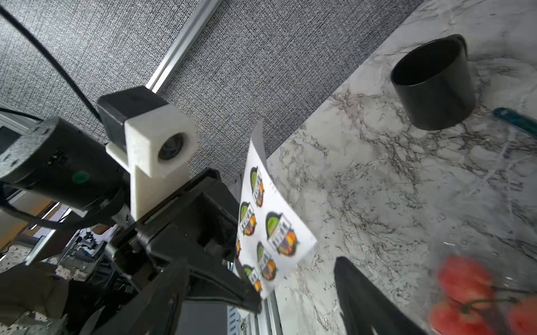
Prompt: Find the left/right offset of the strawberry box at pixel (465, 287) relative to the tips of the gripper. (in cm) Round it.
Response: Roughly 19 centimeters right for the strawberry box at pixel (465, 287).

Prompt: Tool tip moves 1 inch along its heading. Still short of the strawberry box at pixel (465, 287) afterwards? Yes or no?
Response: yes

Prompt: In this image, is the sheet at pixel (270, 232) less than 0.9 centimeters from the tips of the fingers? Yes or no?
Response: no

